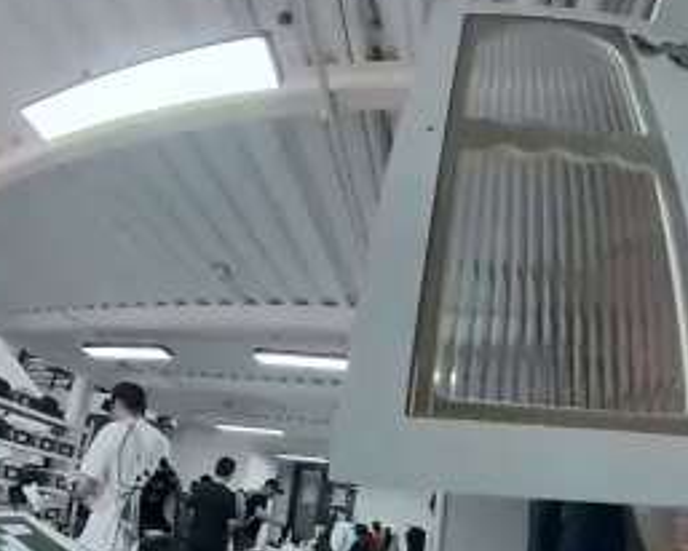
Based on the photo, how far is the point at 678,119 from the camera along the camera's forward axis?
35.8 centimetres

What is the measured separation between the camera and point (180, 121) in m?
1.884

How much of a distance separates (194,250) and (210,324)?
820mm

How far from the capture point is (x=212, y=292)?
3.657 metres

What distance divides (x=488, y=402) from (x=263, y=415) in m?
4.187

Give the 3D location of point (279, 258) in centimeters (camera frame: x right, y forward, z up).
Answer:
(-46.5, 311.0, 13.2)

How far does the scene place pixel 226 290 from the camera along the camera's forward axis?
3588mm

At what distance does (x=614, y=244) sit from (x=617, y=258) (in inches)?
0.54

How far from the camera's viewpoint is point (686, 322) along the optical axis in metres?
0.230

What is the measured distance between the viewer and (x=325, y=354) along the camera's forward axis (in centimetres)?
366.0

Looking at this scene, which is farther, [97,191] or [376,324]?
[97,191]

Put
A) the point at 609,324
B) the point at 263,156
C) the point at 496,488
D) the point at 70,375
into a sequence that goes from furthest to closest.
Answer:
the point at 70,375 > the point at 263,156 > the point at 609,324 > the point at 496,488

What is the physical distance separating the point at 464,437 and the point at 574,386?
0.269 feet

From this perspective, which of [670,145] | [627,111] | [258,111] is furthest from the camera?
[258,111]

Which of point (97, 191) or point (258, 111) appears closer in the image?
point (258, 111)

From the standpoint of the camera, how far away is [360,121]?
2037mm

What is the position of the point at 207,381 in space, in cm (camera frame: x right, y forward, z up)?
(-145.3, 417.6, -102.4)

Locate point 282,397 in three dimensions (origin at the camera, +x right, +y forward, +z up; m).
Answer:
(-0.652, 4.017, -1.186)

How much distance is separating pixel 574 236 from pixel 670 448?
179 millimetres

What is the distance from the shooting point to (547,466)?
0.199 meters

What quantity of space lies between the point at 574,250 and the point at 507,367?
4.63 inches

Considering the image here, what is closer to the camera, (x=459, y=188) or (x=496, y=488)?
(x=496, y=488)

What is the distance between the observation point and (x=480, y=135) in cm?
39.0
